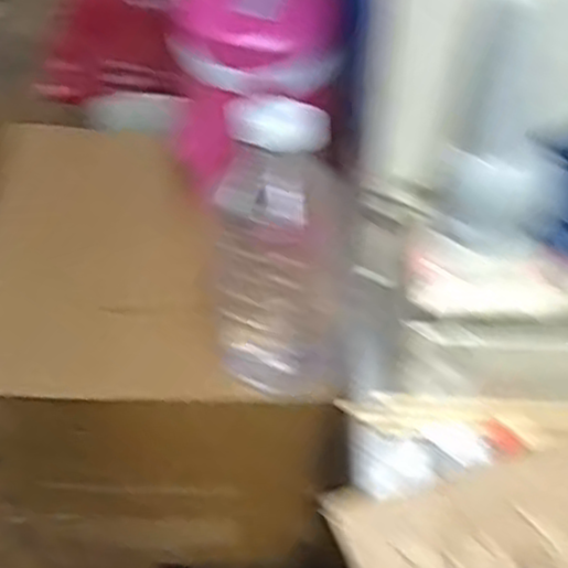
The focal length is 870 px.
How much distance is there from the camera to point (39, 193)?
0.850m

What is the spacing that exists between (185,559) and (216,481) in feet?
0.536

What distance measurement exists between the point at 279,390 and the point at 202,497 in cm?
18.0

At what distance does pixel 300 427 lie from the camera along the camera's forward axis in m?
0.730

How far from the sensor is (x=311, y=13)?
2.174ft

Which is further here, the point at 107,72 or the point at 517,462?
the point at 107,72

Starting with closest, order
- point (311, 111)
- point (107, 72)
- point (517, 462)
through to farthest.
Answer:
1. point (517, 462)
2. point (311, 111)
3. point (107, 72)

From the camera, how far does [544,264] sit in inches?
21.09

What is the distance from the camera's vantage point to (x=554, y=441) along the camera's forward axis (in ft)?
1.795

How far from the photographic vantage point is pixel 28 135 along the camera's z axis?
90.2cm

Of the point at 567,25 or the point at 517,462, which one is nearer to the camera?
the point at 567,25

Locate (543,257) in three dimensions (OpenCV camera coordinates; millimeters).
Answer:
(159, -17, 535)

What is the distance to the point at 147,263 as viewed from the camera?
0.820 meters

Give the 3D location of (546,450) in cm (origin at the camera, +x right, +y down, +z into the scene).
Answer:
(16.2, 10.2, 54.2)

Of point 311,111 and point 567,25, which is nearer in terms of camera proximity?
point 567,25

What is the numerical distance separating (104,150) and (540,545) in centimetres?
55.5

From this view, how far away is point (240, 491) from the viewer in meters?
0.804

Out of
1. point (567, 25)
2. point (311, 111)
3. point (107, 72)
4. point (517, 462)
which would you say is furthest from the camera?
point (107, 72)

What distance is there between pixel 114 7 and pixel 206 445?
496 millimetres

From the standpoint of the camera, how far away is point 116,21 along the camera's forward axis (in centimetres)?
96.0

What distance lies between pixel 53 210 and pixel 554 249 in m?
0.497

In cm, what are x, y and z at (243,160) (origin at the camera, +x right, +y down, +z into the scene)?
(-2.9, -8.8, 61.5)

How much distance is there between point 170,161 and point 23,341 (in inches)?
8.87
